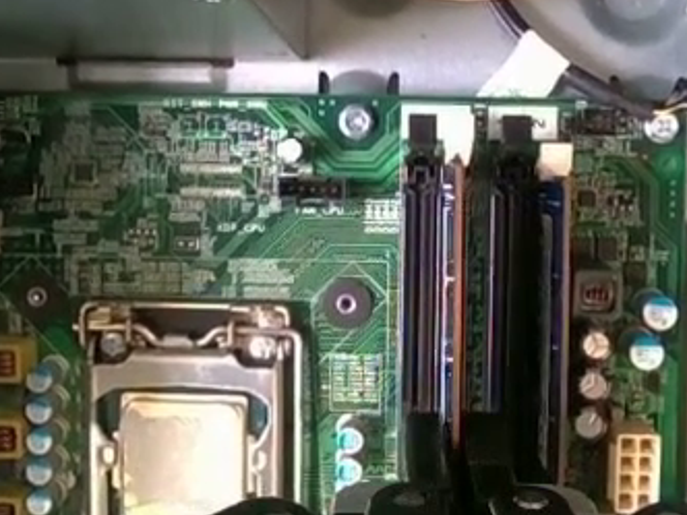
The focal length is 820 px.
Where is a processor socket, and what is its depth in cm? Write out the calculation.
Location: (195, 389)
Endpoints: (90, 433), (301, 423)
Size in pixels = √((301 − 90)² + (433 − 423)²) = 211 px
Physical size ≈ 5.0 cm
Distance = focal length × physical size / size in pixels = 820 × 5.0 / 211 = 19.4 cm
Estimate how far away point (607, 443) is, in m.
0.19
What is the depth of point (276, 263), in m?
0.20
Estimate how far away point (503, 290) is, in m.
0.17
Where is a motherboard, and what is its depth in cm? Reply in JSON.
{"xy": [40, 329], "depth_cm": 19.7}
